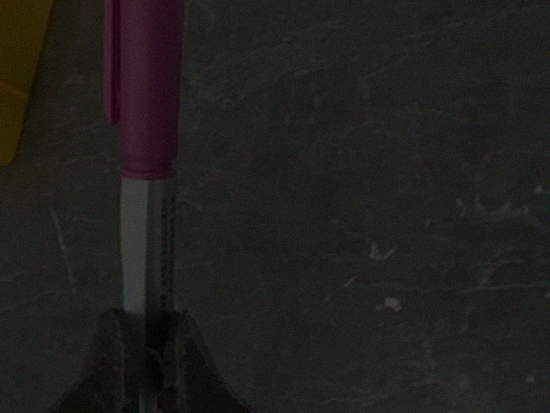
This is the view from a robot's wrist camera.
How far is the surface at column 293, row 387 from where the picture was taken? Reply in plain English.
The surface at column 293, row 387 sits 342 millimetres from the camera.
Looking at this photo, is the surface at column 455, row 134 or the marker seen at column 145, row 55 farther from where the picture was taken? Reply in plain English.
Measured from the camera, the farther of the surface at column 455, row 134 and the marker seen at column 145, row 55 is the surface at column 455, row 134.
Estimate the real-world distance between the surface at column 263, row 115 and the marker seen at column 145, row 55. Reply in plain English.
Between the surface at column 263, row 115 and the marker seen at column 145, row 55, the distance is 278 millimetres.
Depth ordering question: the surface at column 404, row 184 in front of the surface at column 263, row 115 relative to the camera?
yes
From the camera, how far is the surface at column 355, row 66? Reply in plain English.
The z-distance from the camera to the surface at column 355, row 66 is 376 millimetres.
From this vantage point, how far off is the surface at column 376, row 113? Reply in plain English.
Measured from the camera, the surface at column 376, row 113 is 362 millimetres away.
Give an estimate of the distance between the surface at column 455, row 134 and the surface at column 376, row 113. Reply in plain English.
Measured in 3D, the distance from the surface at column 455, row 134 to the surface at column 376, row 113 is 42 millimetres.
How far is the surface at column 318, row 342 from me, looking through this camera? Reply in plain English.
The distance from the camera to the surface at column 318, row 342 is 343 millimetres.
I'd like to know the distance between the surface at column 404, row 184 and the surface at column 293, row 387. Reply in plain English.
The estimated distance from the surface at column 293, row 387 to the surface at column 404, row 184 is 105 millimetres.
